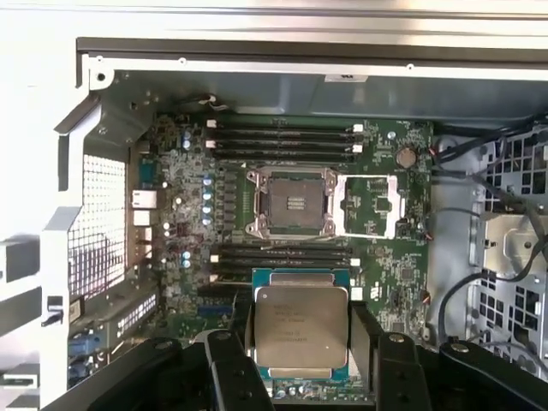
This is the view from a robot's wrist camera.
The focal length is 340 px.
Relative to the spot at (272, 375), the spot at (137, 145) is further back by 17.2 cm.
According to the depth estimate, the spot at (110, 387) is 8.3 cm from the camera.
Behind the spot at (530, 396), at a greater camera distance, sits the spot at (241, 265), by 27.1 cm.
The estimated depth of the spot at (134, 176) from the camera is 33.0 cm.
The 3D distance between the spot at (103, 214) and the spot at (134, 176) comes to 6.4 cm.
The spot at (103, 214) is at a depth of 27.7 cm.
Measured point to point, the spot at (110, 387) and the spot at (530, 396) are 10.3 cm apart.
